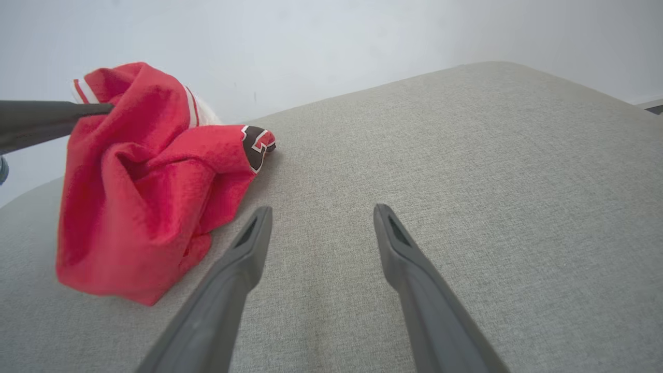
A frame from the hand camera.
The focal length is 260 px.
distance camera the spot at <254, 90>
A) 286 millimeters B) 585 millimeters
B) 585 millimeters

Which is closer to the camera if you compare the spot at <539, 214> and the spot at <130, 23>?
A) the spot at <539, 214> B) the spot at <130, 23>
A) the spot at <539, 214>

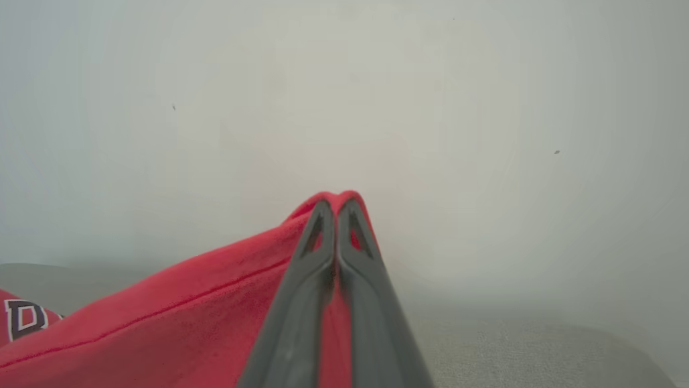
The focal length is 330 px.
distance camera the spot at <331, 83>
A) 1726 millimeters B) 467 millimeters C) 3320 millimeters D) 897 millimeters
B) 467 millimeters

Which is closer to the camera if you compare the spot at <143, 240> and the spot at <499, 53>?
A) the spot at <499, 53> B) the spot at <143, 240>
A) the spot at <499, 53>

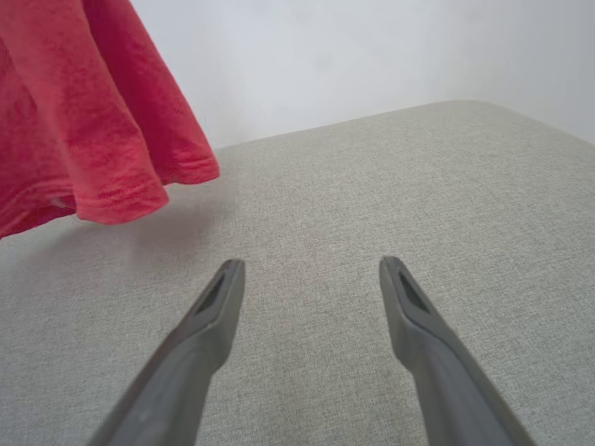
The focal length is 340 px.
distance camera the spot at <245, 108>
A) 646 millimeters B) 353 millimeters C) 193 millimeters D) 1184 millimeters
A) 646 millimeters

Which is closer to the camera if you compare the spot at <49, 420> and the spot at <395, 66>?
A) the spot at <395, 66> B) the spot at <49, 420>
B) the spot at <49, 420>

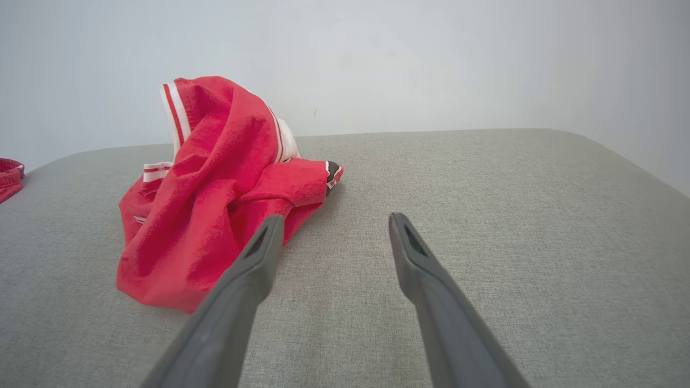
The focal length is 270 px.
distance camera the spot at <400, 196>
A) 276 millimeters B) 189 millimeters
A) 276 millimeters

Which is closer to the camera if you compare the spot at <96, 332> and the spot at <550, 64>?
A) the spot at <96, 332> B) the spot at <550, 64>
A) the spot at <96, 332>

